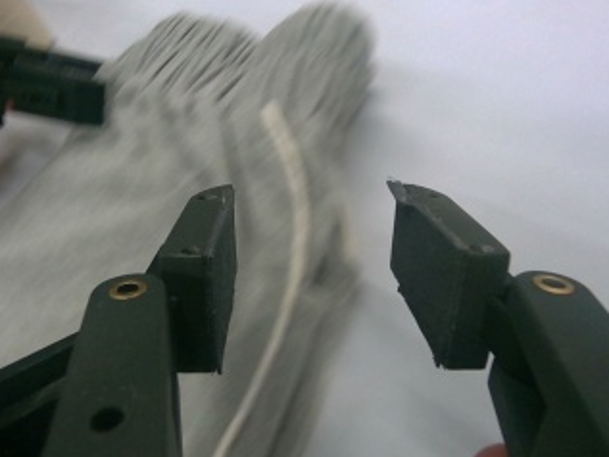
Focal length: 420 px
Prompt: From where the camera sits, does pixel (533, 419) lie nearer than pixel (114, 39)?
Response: yes

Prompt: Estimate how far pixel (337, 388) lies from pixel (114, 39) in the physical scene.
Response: about 308 mm

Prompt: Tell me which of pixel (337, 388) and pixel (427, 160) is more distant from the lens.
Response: pixel (427, 160)

